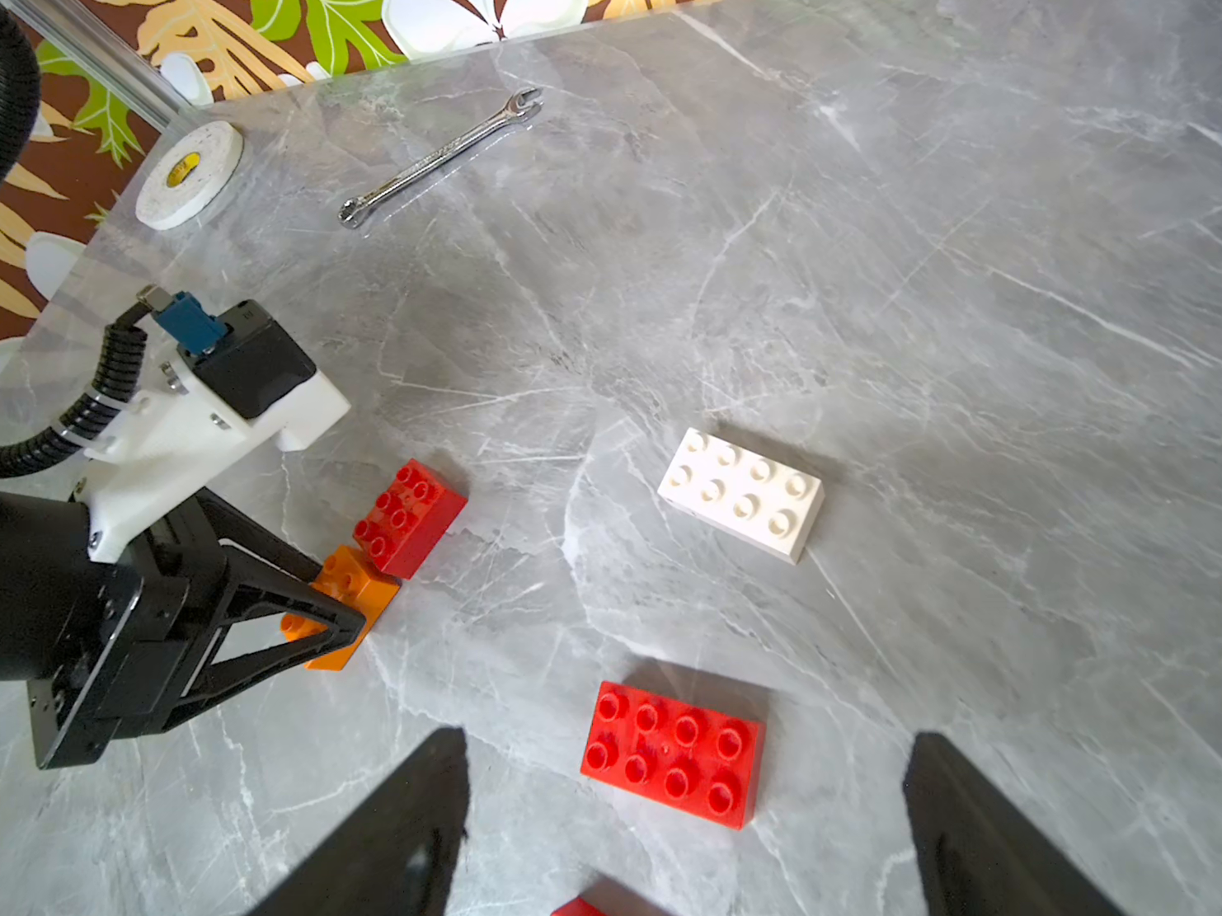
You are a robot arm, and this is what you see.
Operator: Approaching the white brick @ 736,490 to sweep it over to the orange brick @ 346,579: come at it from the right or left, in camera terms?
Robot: right
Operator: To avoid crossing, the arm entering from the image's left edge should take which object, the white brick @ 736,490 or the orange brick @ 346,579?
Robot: the orange brick
